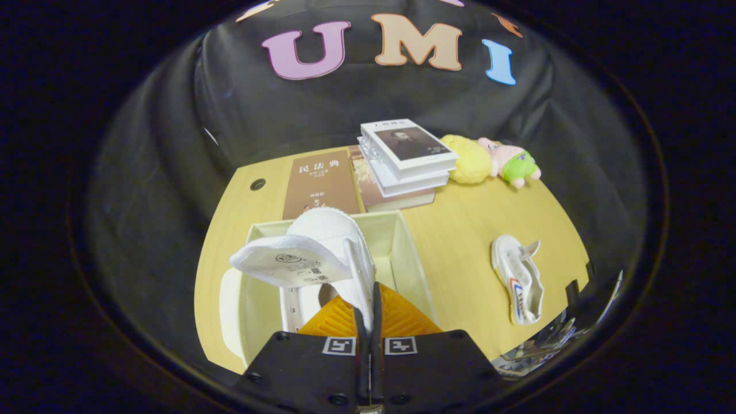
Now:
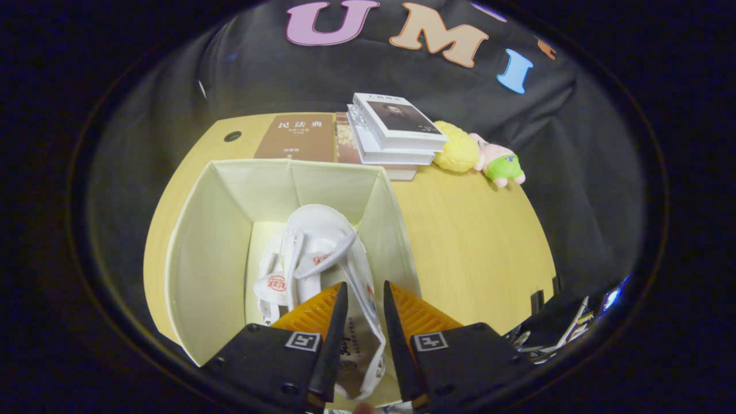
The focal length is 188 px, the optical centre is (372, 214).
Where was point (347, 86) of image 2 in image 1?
[352, 115]
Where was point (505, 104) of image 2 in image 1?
[503, 99]
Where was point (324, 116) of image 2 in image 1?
[339, 153]
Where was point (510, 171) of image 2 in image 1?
[524, 169]
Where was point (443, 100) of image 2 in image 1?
[445, 110]
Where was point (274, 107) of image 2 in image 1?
[289, 147]
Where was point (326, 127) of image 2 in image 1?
[343, 165]
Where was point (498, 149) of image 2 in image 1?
[508, 150]
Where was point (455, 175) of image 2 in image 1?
[473, 187]
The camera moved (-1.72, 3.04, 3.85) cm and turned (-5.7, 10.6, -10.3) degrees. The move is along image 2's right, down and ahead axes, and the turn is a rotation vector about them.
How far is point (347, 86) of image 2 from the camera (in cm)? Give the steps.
In image 1: (352, 115)
Lens distortion: too large to triangulate
Depth by eye: about 56.1 cm
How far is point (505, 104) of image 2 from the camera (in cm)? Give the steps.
In image 1: (503, 99)
Lens distortion: too large to triangulate
Depth by eye: about 56.5 cm
